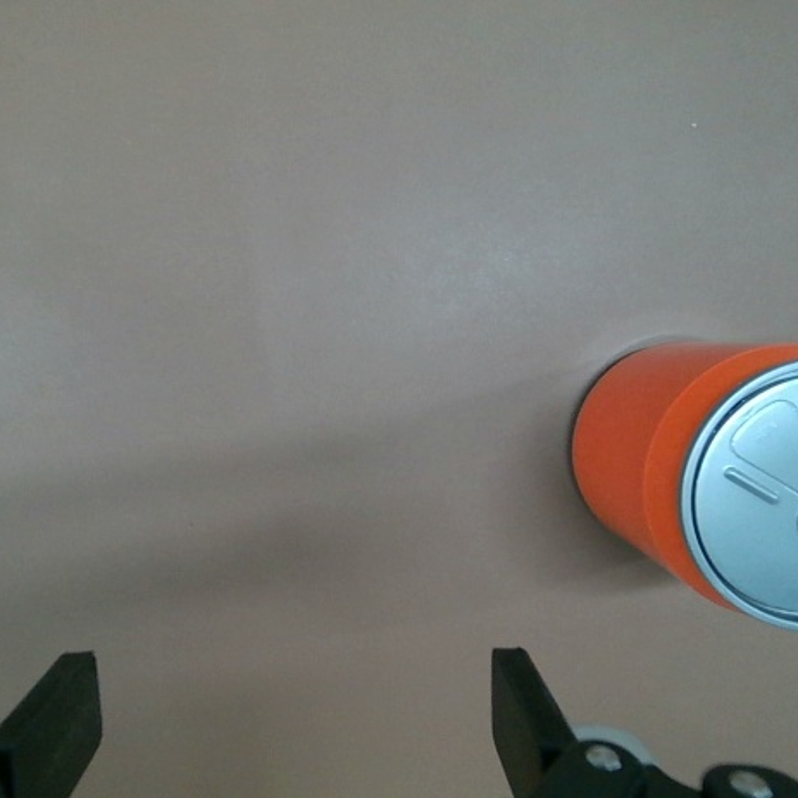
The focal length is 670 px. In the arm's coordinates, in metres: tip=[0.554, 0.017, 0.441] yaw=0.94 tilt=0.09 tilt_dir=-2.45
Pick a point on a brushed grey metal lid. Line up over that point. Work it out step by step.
Brushed grey metal lid: pixel (786, 473)
Spot straight below the gripper: (366, 435)
Error right in the picture: about 0.257 m
Error up in the picture: about 0.002 m
Picture right, in the arm's axes = (cos(yaw), sin(yaw)) = (cos(0.94), sin(0.94)) = (0.590, 0.808)
Picture up, in the arm's axes = (-sin(yaw), cos(yaw)) = (-0.808, 0.590)
Move = error right * picture right + error up * picture up = 0.257 * (0.590, 0.808) + 0.002 * (-0.808, 0.590) = (0.150, 0.209) m
Goal = tip + move = (0.554, 0.017) + (0.150, 0.209) = (0.704, 0.226) m
Distance to move = sqrt(0.150^2 + 0.209^2) = 0.257 m
Lined up before moving (within 0.02 m)? 0.257 >= 0.02, so no
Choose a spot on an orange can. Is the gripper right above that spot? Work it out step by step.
Orange can: pixel (728, 457)
Spot straight below the gripper: (366, 435)
Error right in the picture: about 0.222 m
Error up in the picture: about 0.011 m, ignoring height (the point only appears below the landing spot because of the viewpoint)
Picture right, in the arm's axes = (cos(yaw), sin(yaw)) = (cos(0.94), sin(0.94)) = (0.590, 0.808)
Picture up, in the arm's axes = (-sin(yaw), cos(yaw)) = (-0.808, 0.590)
Move = error right * picture right + error up * picture up = 0.222 * (0.590, 0.808) + 0.011 * (-0.808, 0.590) = (0.122, 0.186) m
Goal = tip + move = (0.554, 0.017) + (0.122, 0.186) = (0.676, 0.203) m
Distance to move = sqrt(0.122^2 + 0.186^2) = 0.222 m
Lined up (within 0.02 m)? 0.222 >= 0.02, so no
